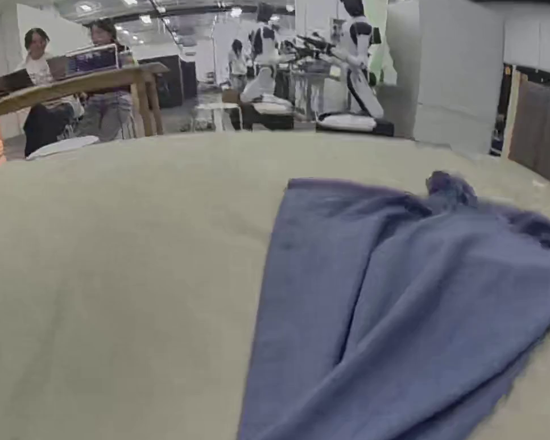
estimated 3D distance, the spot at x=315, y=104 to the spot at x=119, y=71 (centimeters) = 272
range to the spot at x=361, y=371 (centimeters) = 16
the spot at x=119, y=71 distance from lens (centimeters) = 140
